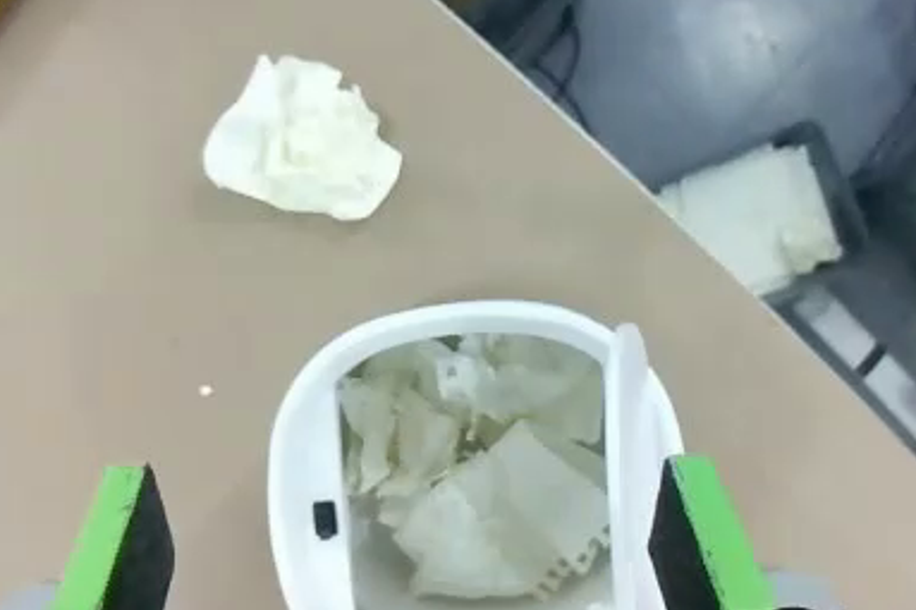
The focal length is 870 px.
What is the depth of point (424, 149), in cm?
40.5
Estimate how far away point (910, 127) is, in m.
1.210
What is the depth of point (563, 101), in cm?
130.0
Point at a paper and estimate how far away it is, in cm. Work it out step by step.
Position in the image: (297, 147)
Opposite edges: (228, 110), (397, 169)
Span in pixels = sqrt((397 - 228)^2 + (169 - 110)^2) = 179 px
Real span: about 8.3 cm
Distance from the camera = focal length * real span / span in pixels = 870 * 8.3 / 179 = 40.3 cm
